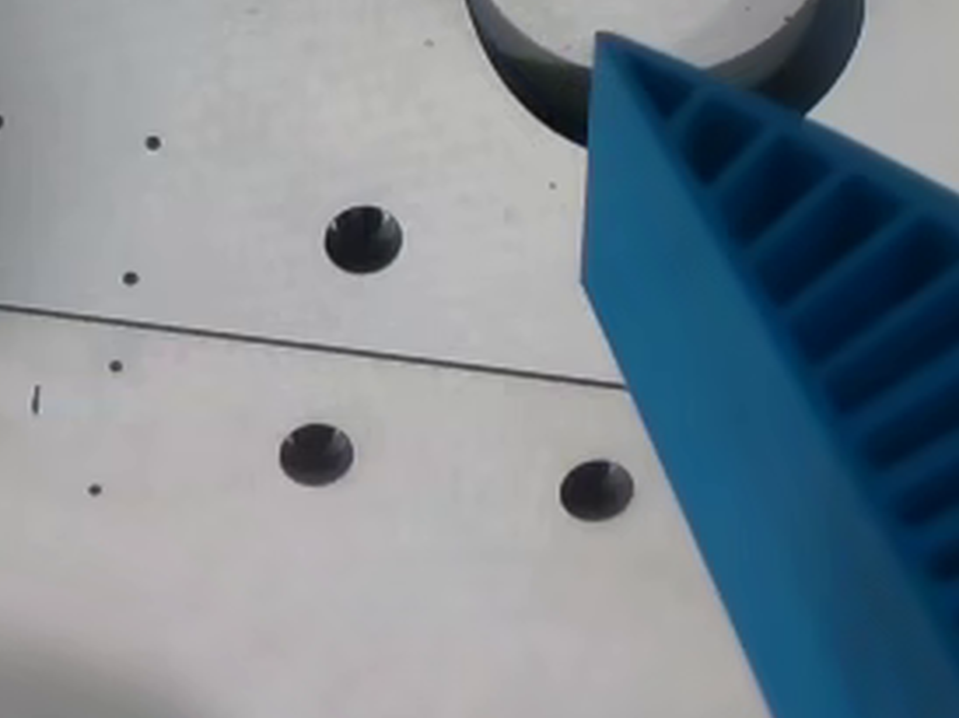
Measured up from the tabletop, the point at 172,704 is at 0 mm.
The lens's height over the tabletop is 429 mm.
